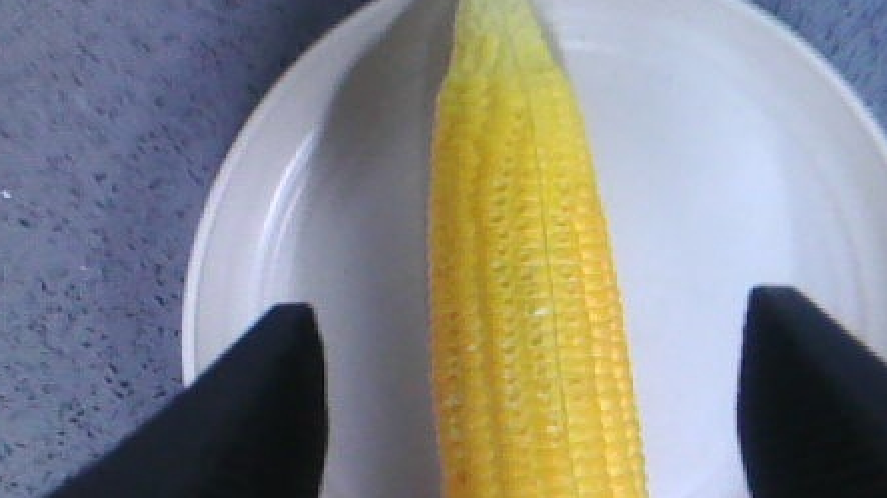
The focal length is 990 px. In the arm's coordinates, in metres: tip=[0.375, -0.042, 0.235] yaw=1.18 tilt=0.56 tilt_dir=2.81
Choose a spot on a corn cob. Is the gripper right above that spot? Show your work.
Corn cob: at (533, 383)
Spot straight below the gripper: (534, 328)
Error right in the picture ≈ 0.000 m
Error up in the picture ≈ -0.012 m
Picture right, in the arm's axes = (cos(yaw), sin(yaw)) = (cos(1.18), sin(1.18)) = (0.381, 0.925)
Picture up, in the arm's axes = (-sin(yaw), cos(yaw)) = (-0.925, 0.381)
Move = error right × picture right + error up × picture up = 0.000 × (0.381, 0.925) + (-0.012) × (-0.925, 0.381) = (0.011, -0.005) m
Goal = tip + move = (0.375, -0.042) + (0.011, -0.005) = (0.386, -0.047) m
Distance to move = √(0.011² + (-0.005)²) = 0.012 m
Lined up (within 0.02 m)? 0.012 < 0.02, so yes
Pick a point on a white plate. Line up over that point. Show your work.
White plate: at (745, 165)
Spot straight below the gripper: (534, 328)
Error right in the picture ≈ 0.059 m
Error up in the picture ≈ 0.045 m
Picture right, in the arm's axes = (cos(yaw), sin(yaw)) = (cos(1.18), sin(1.18)) = (0.381, 0.925)
Picture up, in the arm's axes = (-sin(yaw), cos(yaw)) = (-0.925, 0.381)
Move = error right × picture right + error up × picture up = 0.059 × (0.381, 0.925) + 0.045 × (-0.925, 0.381) = (-0.019, 0.072) m
Goal = tip + move = (0.375, -0.042) + (-0.019, 0.072) = (0.356, 0.030) m
Distance to move = √((-0.019)² + 0.072²) = 0.074 m
Lined up to begin with (within 0.02 m)? 0.074 ≥ 0.02, so no
